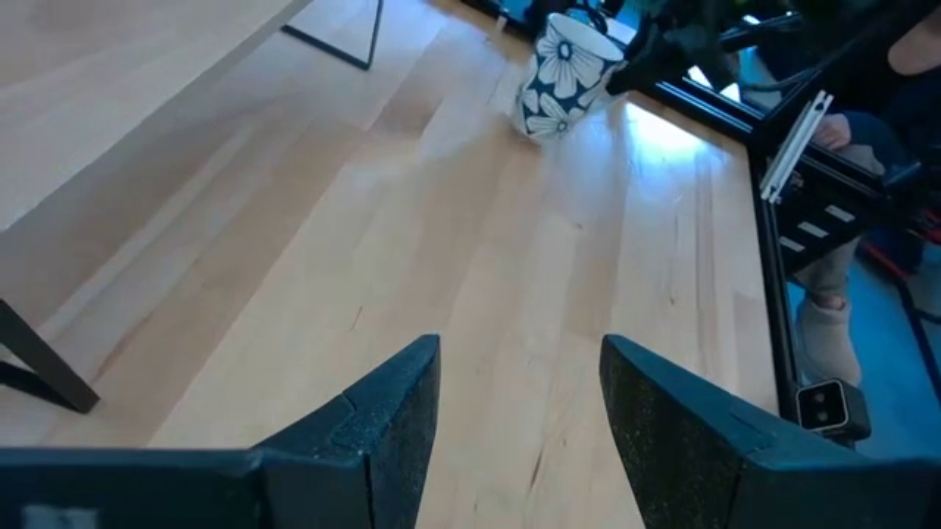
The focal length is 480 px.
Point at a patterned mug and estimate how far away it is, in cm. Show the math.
Location: (577, 59)
Endpoints: (529, 66), (594, 99)
Apparent span = sqrt((594 - 529)^2 + (99 - 66)^2) = 73 px
Physical span ≈ 7.6 cm
Distance from the camera = focal length * physical span / apparent span = 480 * 7.6 / 73 = 50.0 cm
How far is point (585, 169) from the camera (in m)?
0.558
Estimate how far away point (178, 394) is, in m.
0.297
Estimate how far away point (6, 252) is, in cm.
18.0
